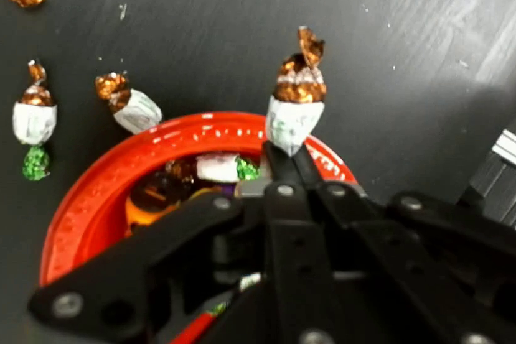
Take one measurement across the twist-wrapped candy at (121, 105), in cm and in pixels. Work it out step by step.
Actual size ≈ 1.8 cm
Edge pixels: (113, 115), (136, 90)
Size in the image = √((136 - 113)² + (115 - 90)²) = 34 px
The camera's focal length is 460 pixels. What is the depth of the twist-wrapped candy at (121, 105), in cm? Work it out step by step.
Distance from the camera = focal length × actual size / size in the image = 460 × 1.8 / 34 = 24.4 cm
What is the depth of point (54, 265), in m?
0.218
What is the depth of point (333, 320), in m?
0.074
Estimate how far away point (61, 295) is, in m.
0.087
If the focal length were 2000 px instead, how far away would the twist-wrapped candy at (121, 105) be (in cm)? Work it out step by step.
Distance from the camera = focal length × actual size / size in the image = 2000 × 1.8 / 34 = 105.9 cm
